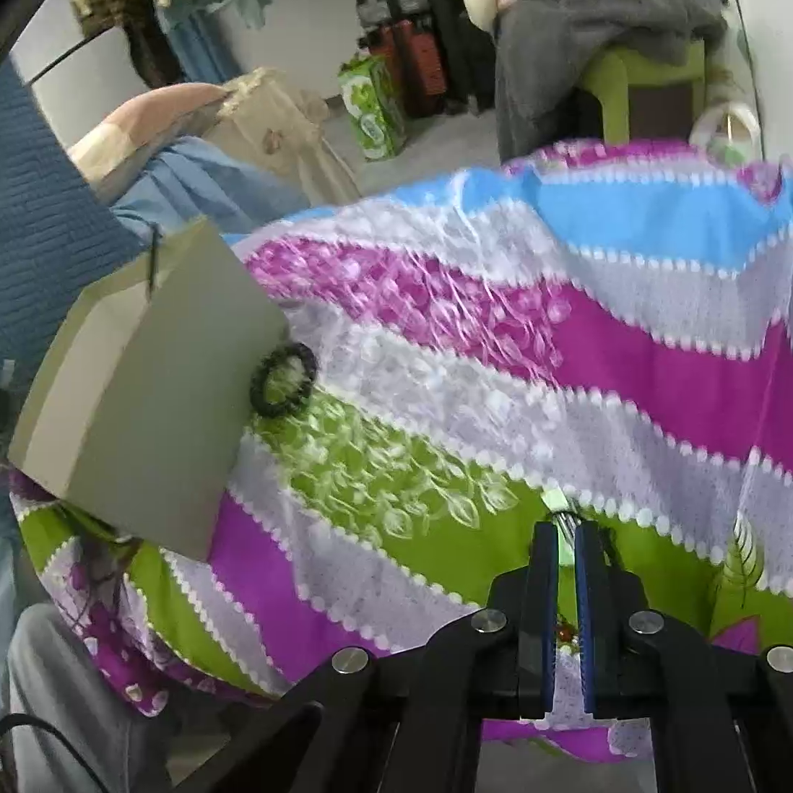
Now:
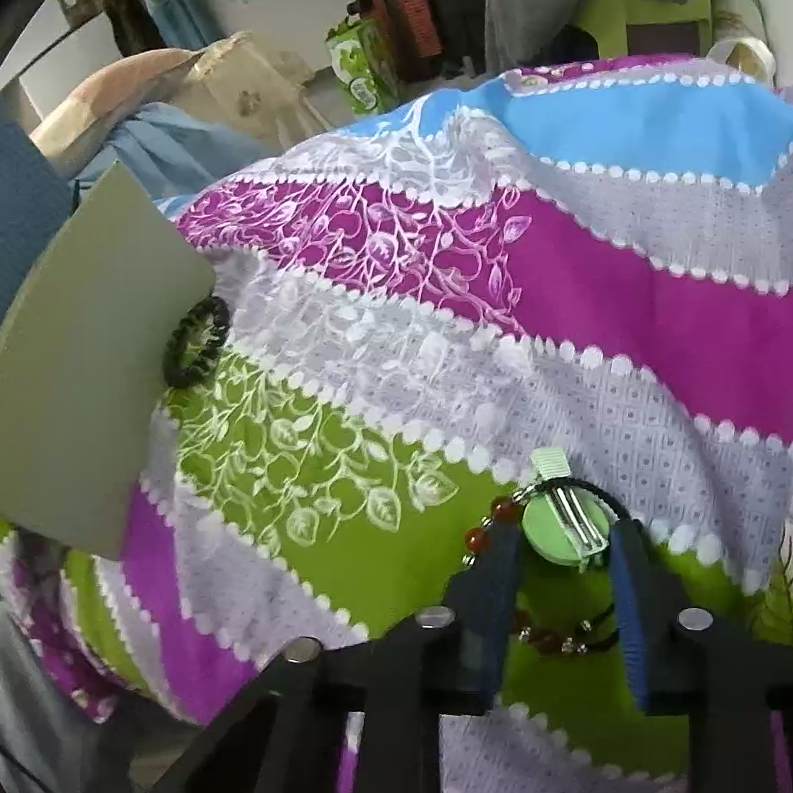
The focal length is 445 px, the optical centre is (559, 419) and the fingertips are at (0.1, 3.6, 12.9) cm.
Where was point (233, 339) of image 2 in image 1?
[323, 381]
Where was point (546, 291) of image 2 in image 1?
[578, 356]
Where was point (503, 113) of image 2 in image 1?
[536, 201]
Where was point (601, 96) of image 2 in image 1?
[615, 191]
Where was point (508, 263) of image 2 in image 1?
[552, 338]
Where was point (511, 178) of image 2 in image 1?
[553, 270]
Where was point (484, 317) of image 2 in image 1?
[533, 376]
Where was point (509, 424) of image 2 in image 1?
[555, 455]
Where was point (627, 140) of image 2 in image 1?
[635, 231]
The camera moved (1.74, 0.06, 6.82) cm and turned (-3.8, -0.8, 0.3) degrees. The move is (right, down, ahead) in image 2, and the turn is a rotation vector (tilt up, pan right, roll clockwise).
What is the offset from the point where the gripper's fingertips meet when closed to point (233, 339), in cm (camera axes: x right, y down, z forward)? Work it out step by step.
Same point in image 1: (323, 381)
Lens distortion: too large to triangulate
Depth ≈ 16.6 cm
Right of the camera ≈ -15.4 cm
Down from the camera ≈ -3.8 cm
From the fingertips = (right, down, depth) - fingertips = (-15.4, -3.8, 16.6) - (0.1, 3.6, 12.9) = (-15.5, -7.4, 3.7) cm
Between the fingers? no
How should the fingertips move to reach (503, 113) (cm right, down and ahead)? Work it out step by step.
Same point in image 1: (536, 201)
Lens distortion: too large to triangulate
Depth ≈ 20.2 cm
Right of the camera ≈ -3.1 cm
Down from the camera ≈ -16.9 cm
From the fingertips = (right, down, depth) - fingertips = (-3.1, -16.9, 20.2) - (0.1, 3.6, 12.9) = (-3.2, -20.5, 7.3) cm
Between the fingers? no
